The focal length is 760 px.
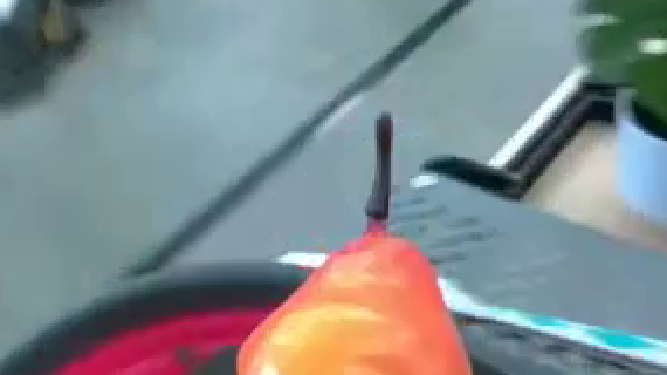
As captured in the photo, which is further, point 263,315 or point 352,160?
point 352,160

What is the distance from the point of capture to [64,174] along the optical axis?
227.4cm

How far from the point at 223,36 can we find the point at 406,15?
653 mm

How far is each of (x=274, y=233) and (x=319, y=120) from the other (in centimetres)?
47.1

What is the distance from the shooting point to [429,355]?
3.54 inches

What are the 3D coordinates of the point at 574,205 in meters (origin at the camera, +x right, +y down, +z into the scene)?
(0.177, 0.014, 0.577)

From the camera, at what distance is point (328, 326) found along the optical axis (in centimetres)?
9.1

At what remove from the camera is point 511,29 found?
2.46 m

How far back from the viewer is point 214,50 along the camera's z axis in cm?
270.0

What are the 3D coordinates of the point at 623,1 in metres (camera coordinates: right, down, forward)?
(0.154, -0.098, 0.426)

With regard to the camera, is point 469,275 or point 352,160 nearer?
point 469,275

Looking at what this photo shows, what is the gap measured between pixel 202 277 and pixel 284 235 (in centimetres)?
162.6

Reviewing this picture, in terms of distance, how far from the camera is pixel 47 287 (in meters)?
1.89

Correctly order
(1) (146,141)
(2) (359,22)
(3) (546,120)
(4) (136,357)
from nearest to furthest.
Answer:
(4) (136,357), (3) (546,120), (1) (146,141), (2) (359,22)

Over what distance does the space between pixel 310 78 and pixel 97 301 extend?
87.24 inches

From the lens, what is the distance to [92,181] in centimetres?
221.6

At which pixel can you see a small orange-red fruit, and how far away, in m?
[356,371], 0.086 m

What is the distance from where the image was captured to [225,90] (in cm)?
248.8
